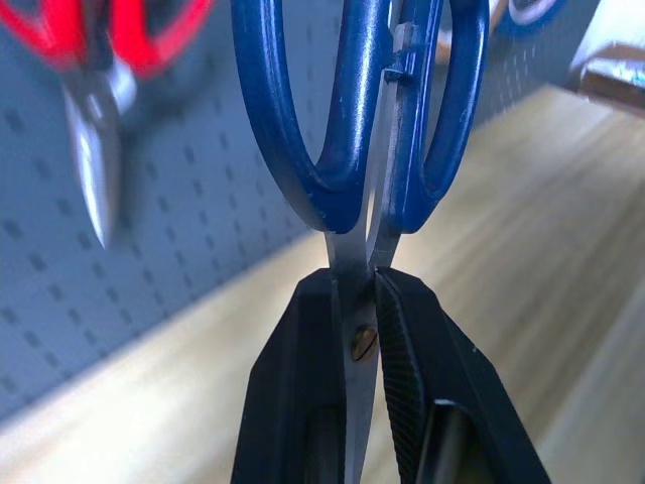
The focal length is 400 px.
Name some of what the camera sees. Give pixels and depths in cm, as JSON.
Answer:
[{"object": "red scissors", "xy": [101, 72], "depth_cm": 15.9}]

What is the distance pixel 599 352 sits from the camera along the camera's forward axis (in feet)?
0.966

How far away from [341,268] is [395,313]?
2.1 centimetres

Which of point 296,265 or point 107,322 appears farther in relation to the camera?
point 296,265

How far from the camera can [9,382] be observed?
0.791 feet

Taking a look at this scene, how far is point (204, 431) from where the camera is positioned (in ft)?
0.830

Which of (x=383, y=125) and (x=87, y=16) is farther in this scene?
(x=87, y=16)

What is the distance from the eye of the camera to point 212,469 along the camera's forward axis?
0.782 feet

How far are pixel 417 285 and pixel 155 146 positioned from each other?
186 millimetres

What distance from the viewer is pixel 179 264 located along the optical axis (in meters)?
0.283

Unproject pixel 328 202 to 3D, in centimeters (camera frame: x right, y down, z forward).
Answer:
(0.1, -0.9, 8.6)

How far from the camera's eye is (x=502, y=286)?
335 mm

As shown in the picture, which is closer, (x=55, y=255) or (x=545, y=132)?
(x=55, y=255)

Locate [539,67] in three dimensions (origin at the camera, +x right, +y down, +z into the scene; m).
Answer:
(0.302, -0.246, 0.549)

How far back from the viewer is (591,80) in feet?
3.075

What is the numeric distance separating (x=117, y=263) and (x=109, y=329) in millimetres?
55

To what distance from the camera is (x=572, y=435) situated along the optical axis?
0.253 meters

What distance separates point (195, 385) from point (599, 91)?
109.7 centimetres
